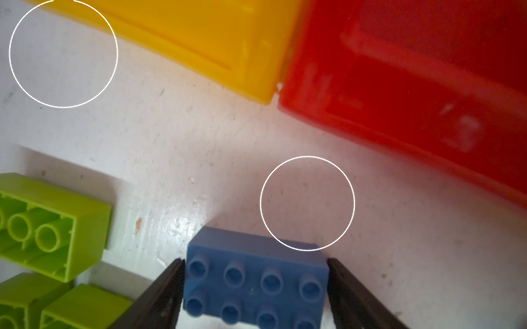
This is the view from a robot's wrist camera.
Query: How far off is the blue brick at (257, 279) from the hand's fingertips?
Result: 1.2 centimeters
